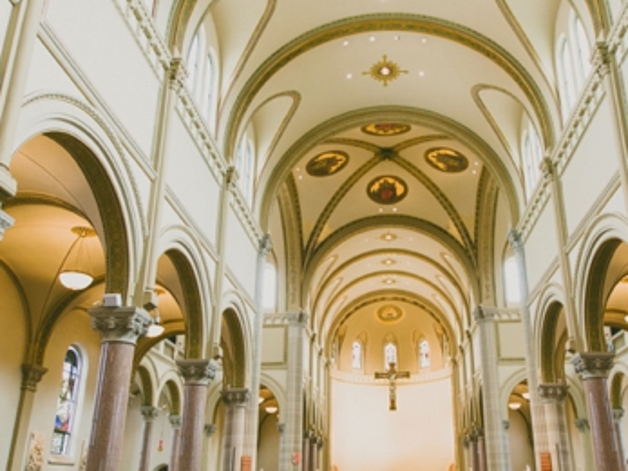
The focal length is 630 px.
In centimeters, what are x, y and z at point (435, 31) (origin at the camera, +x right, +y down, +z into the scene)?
(309, -507, 1588)

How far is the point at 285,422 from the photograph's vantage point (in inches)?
844

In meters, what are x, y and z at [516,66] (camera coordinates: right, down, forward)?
(4.90, -4.03, 14.94)

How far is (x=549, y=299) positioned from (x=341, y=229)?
12.2m

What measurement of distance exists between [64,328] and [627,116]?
14.4 m

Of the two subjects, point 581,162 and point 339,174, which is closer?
point 581,162

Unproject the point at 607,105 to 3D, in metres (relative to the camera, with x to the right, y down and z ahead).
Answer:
(5.07, -2.22, 10.54)

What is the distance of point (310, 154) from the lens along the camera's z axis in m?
22.2

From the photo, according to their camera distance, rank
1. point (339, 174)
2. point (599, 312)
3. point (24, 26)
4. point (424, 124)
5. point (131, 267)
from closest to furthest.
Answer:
point (24, 26), point (131, 267), point (599, 312), point (424, 124), point (339, 174)

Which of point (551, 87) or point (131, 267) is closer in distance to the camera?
point (131, 267)

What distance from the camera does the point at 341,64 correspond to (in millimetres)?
17550

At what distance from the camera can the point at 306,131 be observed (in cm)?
1942

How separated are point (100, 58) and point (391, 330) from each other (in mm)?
33435

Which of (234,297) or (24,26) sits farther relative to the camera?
(234,297)

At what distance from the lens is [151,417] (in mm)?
20916

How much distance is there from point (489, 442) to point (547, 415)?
5719mm

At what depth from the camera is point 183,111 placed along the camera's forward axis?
12.2 m

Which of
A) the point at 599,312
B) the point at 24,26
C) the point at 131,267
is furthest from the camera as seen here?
the point at 599,312

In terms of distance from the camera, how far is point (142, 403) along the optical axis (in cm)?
2169

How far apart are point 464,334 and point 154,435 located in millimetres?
14321

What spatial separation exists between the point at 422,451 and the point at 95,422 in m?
30.6

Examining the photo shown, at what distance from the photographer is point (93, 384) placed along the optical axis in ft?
60.0

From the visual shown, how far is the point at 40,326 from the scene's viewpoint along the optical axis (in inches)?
631
